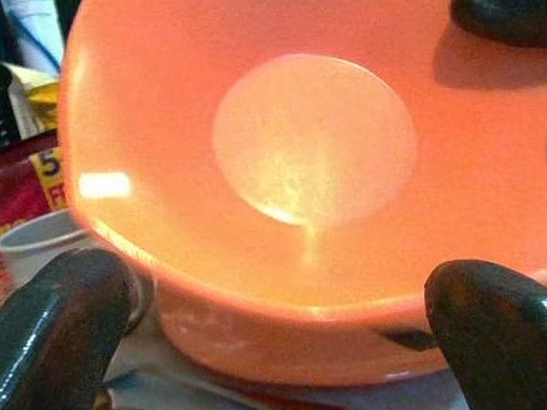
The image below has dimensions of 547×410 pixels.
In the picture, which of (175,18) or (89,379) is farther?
(175,18)

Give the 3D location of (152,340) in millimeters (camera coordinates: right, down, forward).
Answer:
(-74, 83, 306)

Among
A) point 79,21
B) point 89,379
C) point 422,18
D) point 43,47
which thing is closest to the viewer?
point 89,379

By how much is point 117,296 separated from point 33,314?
0.024 metres

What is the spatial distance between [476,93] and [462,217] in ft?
0.194

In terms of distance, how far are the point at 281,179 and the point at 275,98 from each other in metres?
0.041

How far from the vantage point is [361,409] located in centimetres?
22.4

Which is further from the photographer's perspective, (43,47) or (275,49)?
(43,47)

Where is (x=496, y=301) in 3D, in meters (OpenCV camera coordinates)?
(0.034, 0.015, 0.081)

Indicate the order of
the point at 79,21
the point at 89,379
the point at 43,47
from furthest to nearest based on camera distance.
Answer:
1. the point at 43,47
2. the point at 79,21
3. the point at 89,379

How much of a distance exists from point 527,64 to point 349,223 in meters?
0.095

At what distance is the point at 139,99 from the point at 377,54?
11.2 cm

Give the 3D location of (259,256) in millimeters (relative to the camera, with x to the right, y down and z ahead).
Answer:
(-6, 21, 206)

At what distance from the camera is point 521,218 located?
7.63 inches

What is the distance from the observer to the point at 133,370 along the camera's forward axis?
283 mm

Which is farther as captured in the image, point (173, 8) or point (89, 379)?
point (173, 8)

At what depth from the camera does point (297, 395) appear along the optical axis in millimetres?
236

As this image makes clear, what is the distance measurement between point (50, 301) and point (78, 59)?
0.155m

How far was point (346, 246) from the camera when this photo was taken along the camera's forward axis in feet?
0.706

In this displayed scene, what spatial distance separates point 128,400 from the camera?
0.259 metres

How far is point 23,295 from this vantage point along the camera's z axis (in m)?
0.073

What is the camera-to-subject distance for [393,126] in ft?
0.787

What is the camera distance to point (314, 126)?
24.2 cm
